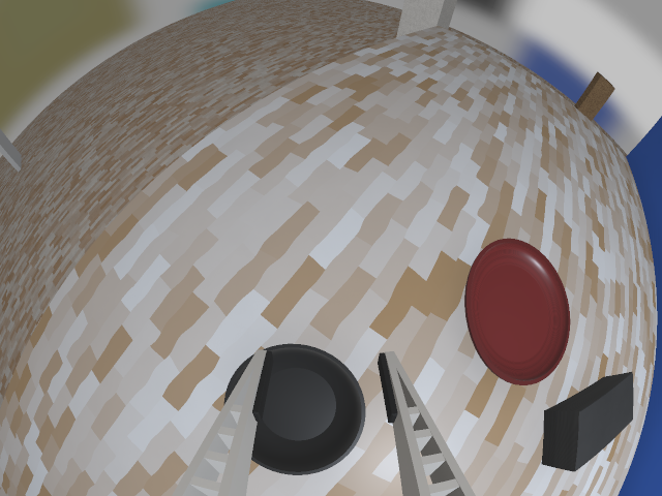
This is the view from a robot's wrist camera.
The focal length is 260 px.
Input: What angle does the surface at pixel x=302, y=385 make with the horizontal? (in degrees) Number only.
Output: 0
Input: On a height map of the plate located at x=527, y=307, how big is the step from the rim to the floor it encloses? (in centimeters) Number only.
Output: 1.5
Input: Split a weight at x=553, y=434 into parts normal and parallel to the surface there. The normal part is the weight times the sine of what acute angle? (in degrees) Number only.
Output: 0
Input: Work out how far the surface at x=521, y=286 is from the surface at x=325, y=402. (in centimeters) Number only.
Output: 21.7
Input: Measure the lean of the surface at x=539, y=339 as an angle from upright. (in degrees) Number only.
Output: 89
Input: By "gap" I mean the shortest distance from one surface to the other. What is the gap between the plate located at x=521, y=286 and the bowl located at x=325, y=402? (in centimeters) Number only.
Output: 10.1
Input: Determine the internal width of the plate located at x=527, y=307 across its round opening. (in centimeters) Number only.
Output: 13.6
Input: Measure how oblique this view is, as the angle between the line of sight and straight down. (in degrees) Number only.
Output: 26
